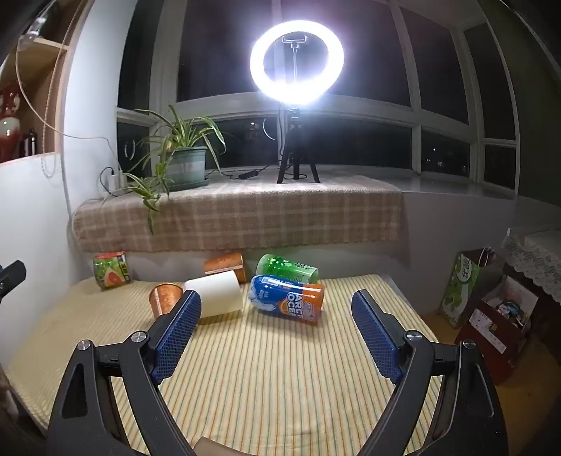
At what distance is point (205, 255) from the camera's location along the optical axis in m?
0.49

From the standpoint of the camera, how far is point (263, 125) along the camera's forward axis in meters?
1.10

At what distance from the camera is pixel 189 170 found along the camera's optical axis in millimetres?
550

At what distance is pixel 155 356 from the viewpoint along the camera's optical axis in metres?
0.06

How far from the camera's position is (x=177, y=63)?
888 mm

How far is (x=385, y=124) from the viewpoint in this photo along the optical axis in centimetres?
110.1

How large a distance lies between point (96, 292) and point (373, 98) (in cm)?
158.6

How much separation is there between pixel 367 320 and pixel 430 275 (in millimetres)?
646

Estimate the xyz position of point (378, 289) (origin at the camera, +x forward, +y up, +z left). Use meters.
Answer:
(0.409, -0.121, -0.216)

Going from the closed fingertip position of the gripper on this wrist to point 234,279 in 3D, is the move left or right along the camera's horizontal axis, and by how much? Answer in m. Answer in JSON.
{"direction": "left", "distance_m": 0.072}

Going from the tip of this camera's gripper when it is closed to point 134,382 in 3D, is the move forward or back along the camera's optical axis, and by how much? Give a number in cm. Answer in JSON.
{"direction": "back", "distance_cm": 8.5}

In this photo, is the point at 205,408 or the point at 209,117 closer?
the point at 205,408

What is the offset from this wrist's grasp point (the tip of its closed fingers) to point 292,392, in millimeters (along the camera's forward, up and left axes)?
(88, -165, -19)

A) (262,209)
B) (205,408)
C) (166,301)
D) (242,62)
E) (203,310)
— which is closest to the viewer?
(205,408)

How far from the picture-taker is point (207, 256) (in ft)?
1.62

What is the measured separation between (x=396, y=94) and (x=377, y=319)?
1524mm

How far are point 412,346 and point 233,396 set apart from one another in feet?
0.80

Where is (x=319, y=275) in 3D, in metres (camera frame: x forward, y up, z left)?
(0.512, -0.105, -0.106)

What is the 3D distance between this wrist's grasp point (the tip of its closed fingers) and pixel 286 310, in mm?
226

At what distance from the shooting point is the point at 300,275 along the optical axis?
1.286 feet

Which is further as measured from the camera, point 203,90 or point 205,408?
point 203,90

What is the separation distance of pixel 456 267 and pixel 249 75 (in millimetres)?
1330

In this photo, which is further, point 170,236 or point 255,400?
point 170,236

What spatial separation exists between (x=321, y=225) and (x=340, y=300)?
17.0cm

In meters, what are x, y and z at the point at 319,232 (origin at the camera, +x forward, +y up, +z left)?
(0.479, 0.000, -0.097)

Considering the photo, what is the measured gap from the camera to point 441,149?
1119 millimetres

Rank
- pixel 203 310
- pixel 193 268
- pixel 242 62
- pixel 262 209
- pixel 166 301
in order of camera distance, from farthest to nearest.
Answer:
pixel 242 62
pixel 193 268
pixel 262 209
pixel 203 310
pixel 166 301
